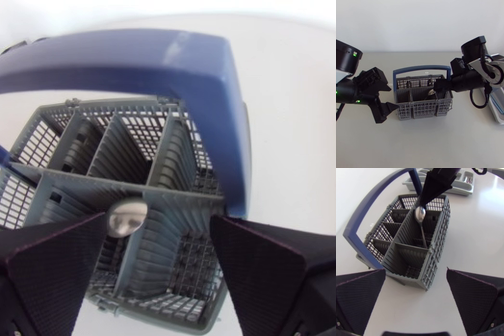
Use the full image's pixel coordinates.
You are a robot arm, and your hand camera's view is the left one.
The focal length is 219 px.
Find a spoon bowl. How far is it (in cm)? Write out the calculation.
Pixel: (124, 217)
Edges: (121, 200), (132, 233)
Apparent size = √((132 - 121)² + (233 - 200)²) = 35 px
Physical size ≈ 2.4 cm
Depth = focal length · physical size / apparent size = 219 · 2.4 / 35 = 15.0 cm
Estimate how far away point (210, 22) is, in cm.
43.8
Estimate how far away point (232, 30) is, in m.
0.399
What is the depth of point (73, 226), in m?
0.073
